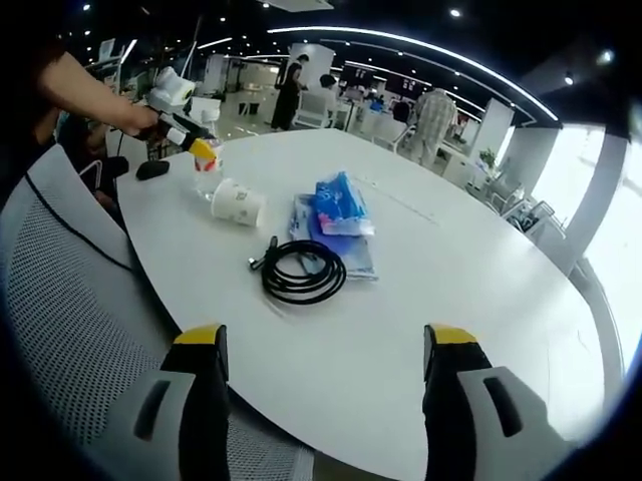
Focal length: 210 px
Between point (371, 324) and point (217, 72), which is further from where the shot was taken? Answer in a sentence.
Of point (217, 72) and point (371, 324), the one with the larger depth is point (217, 72).

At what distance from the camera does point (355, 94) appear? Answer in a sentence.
From the look of it, point (355, 94) is 304.3 cm from the camera.

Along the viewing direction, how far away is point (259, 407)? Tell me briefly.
The camera is separated from point (259, 407) by 14.7 cm.

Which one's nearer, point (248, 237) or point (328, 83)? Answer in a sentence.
Of point (248, 237) and point (328, 83), the shallower in depth is point (248, 237).

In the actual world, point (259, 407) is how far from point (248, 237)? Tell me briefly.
Straight-line distance, point (259, 407) to point (248, 237): 24.7 cm.

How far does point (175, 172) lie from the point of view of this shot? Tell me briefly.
The camera is separated from point (175, 172) by 42.7 cm.

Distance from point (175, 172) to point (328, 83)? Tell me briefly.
As the crow flies, point (328, 83) to point (175, 172) is 293.8 cm.

